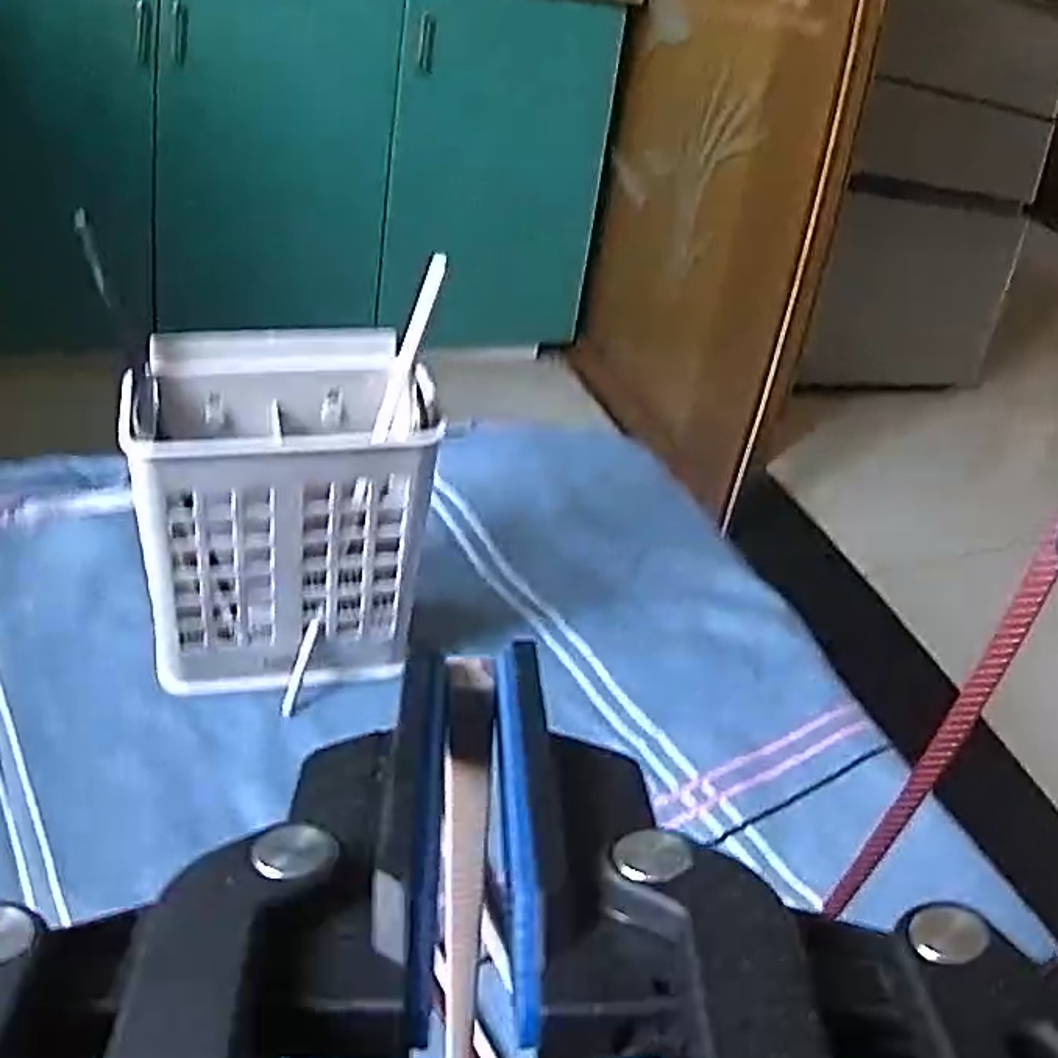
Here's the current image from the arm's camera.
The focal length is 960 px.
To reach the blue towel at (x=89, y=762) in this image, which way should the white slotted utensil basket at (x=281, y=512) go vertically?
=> Down
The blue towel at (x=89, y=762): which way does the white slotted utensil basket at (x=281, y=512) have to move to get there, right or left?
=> Left
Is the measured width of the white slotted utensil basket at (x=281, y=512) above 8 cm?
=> Yes
